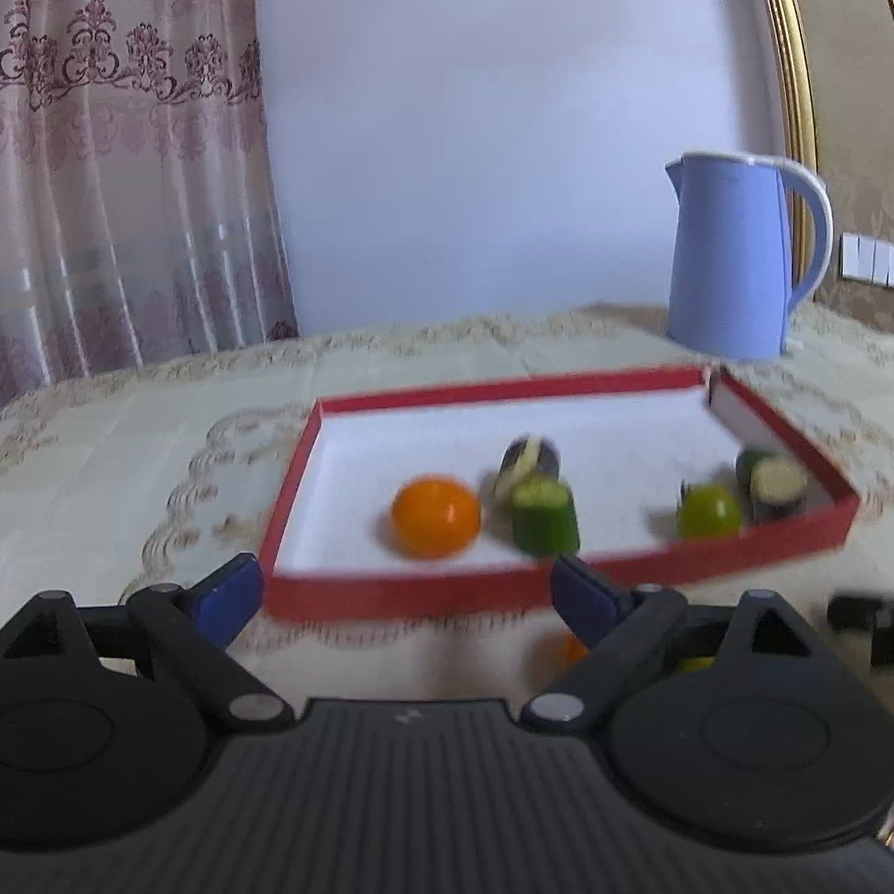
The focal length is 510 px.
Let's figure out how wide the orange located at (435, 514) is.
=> ~0.043 m
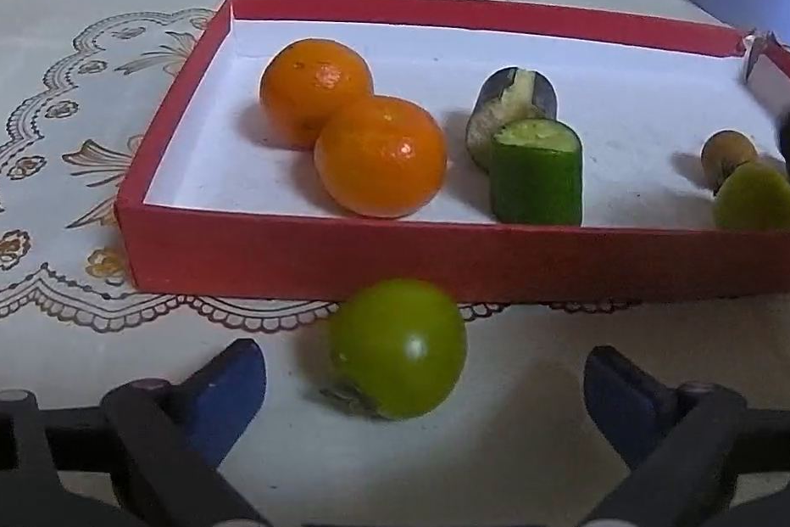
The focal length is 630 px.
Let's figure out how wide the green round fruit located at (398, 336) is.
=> ~0.033 m
